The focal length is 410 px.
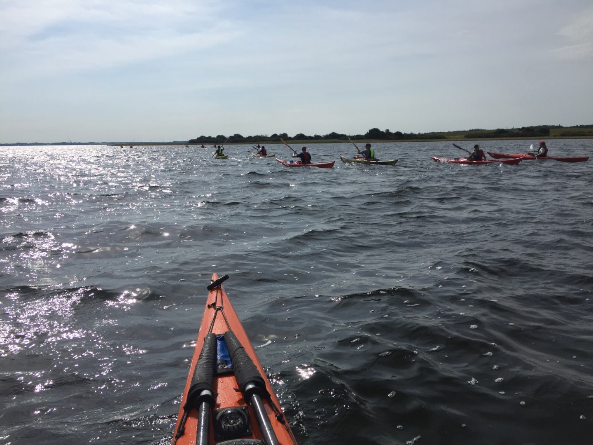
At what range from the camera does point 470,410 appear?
3.66m

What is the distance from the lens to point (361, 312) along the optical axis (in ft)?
18.7

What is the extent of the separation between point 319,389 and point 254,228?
737 cm

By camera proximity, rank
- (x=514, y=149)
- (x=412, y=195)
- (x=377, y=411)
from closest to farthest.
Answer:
1. (x=377, y=411)
2. (x=412, y=195)
3. (x=514, y=149)

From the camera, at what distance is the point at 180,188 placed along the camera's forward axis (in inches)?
750

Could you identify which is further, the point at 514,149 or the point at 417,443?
the point at 514,149

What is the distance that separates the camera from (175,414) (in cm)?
366

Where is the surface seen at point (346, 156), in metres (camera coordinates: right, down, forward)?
(5.38, -7.16, 44.72)

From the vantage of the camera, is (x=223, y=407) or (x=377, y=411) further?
(x=377, y=411)

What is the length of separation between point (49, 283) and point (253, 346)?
164 inches

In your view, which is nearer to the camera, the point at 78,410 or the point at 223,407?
the point at 223,407

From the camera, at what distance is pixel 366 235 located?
1005cm

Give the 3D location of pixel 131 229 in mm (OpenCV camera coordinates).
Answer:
(-4267, 175, 10648)

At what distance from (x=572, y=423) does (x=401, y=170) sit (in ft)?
77.2

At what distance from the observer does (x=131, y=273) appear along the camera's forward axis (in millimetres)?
7449

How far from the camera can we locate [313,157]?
4341 cm

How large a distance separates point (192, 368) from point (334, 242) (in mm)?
6263

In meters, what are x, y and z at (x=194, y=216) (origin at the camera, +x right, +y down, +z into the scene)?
(-3.05, -0.18, 12.37)

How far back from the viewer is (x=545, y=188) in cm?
1642

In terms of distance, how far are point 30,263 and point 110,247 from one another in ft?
5.19

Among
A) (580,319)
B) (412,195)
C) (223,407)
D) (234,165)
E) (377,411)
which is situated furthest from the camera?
(234,165)

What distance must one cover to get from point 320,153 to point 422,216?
139 ft

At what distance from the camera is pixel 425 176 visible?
2228cm
